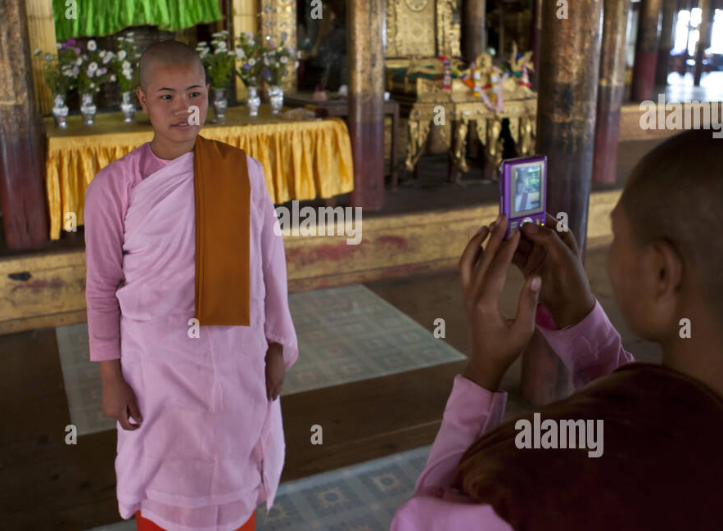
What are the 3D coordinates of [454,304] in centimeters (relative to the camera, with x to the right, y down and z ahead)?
(61, 26, 476)

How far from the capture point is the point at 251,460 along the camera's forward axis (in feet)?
6.20

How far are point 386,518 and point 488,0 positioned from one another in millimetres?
10039

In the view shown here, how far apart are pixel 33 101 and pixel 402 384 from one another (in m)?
2.83

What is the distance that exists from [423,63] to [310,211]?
265 centimetres

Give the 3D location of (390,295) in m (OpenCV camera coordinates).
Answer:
(0.20, 0.21, 4.93)

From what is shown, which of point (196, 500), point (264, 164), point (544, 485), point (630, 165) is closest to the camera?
point (544, 485)

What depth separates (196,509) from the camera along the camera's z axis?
68.4 inches

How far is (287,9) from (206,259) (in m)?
6.07

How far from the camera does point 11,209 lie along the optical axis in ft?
14.0

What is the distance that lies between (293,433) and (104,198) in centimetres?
167

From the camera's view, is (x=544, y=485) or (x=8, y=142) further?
(x=8, y=142)

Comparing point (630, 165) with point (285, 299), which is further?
point (630, 165)

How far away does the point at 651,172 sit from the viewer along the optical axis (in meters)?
0.81

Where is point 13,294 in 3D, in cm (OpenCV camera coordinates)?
(-208, 18, 416)

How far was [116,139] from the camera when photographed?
4.57m

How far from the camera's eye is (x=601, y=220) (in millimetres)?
6093

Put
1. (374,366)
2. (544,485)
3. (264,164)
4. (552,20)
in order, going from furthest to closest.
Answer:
(264,164)
(374,366)
(552,20)
(544,485)

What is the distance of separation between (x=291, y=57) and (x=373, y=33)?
1401mm

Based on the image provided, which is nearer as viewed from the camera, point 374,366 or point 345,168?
point 374,366

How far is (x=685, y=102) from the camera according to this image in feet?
33.9

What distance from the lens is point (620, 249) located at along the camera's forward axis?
34.0 inches

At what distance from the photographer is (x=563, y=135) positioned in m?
3.26
